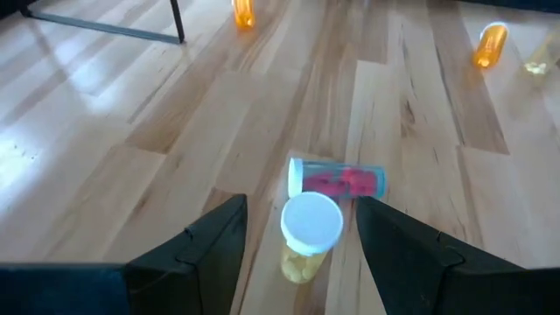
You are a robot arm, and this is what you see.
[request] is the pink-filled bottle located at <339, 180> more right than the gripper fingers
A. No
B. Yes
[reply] B.
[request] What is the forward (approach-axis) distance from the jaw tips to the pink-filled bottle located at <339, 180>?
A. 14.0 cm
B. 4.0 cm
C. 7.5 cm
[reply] C.
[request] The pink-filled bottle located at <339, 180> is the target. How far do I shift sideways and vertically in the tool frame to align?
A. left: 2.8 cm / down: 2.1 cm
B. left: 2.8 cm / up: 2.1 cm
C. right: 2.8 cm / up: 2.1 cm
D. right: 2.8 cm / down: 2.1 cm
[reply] D.
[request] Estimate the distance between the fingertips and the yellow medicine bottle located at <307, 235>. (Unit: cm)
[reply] 1.4 cm
